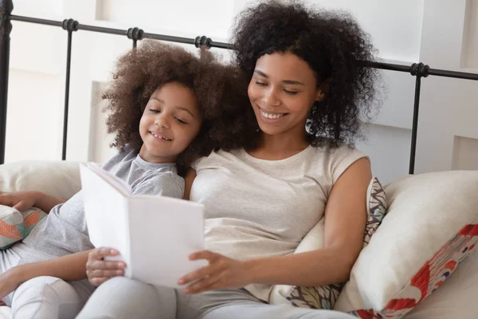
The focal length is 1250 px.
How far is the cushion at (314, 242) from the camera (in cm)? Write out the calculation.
Endpoints: (376, 176), (299, 307)
True span ~ 29.0 cm
Span in pixels = sqrt((376 - 299)**2 + (307 - 176)**2) = 152 px
Distance from the camera = focal length * true span / span in pixels = 1250 * 29.0 / 152 = 238.5 cm
